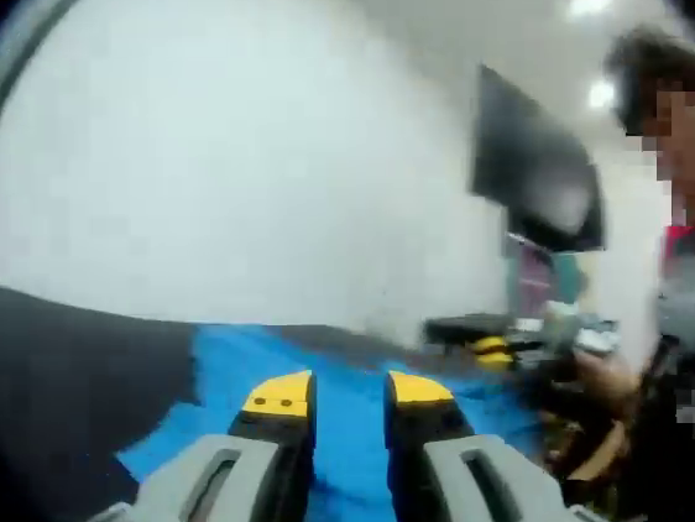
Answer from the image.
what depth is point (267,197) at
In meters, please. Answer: Approximately 0.743 meters.
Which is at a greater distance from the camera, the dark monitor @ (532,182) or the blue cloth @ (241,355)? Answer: The dark monitor.
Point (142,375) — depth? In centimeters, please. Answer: Approximately 24.5 centimeters.
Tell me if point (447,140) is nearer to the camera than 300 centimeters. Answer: Yes.
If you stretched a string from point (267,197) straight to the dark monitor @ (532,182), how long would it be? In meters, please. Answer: Approximately 0.761 meters.
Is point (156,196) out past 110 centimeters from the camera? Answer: No.
